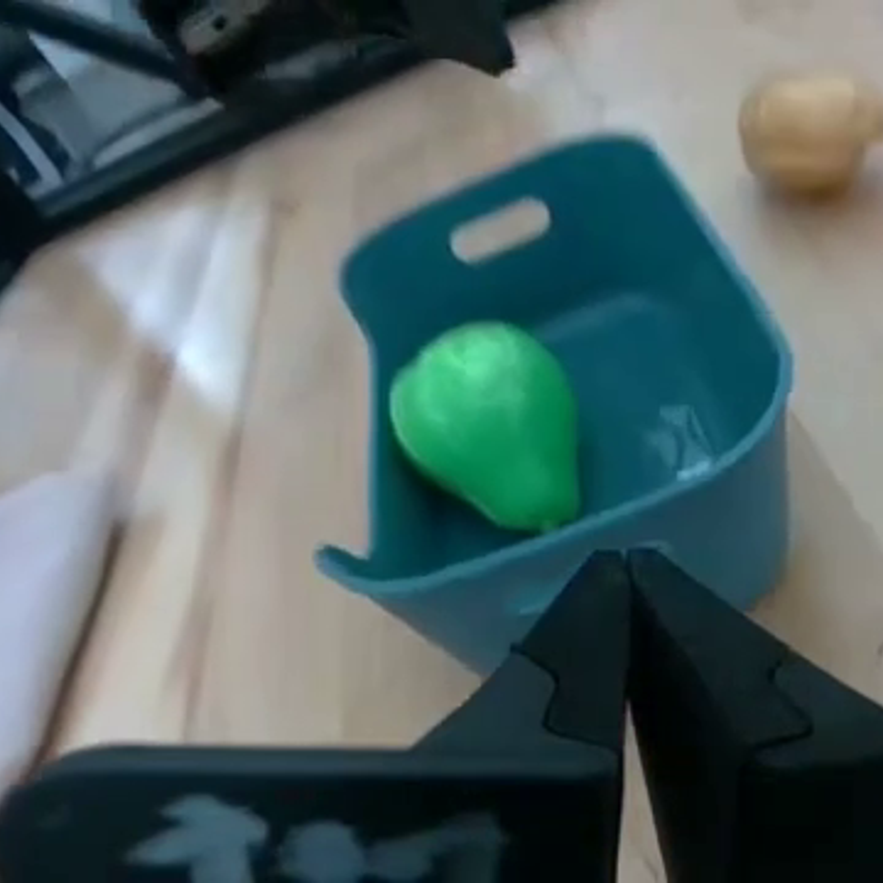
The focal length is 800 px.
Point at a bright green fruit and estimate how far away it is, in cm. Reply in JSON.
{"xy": [481, 405], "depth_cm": 20.5}
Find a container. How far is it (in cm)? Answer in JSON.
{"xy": [619, 280], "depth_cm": 27.0}
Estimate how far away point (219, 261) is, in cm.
44.8
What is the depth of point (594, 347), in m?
0.27
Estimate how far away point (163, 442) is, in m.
0.33
